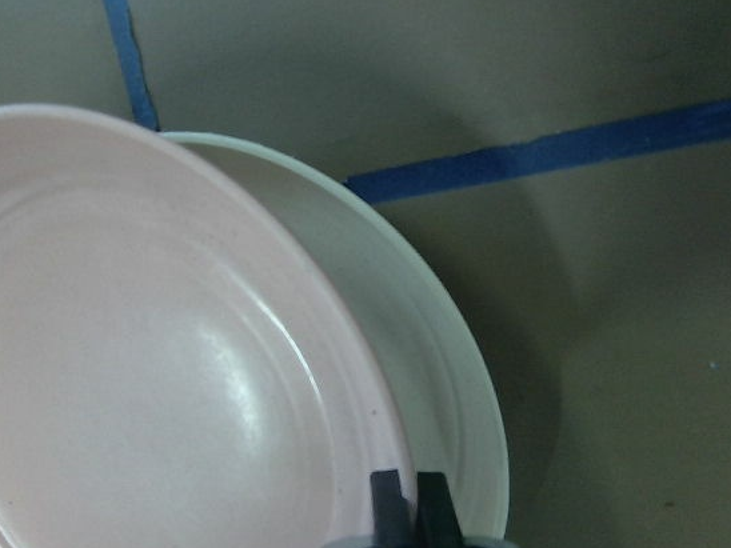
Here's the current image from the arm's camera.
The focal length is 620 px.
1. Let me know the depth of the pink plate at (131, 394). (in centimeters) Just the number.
17.6
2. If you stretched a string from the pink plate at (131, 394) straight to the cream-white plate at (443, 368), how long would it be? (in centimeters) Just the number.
9.2
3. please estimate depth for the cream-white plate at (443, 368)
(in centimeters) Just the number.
18.8
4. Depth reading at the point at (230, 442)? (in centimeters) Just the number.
17.2
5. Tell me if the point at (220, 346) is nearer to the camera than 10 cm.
No.
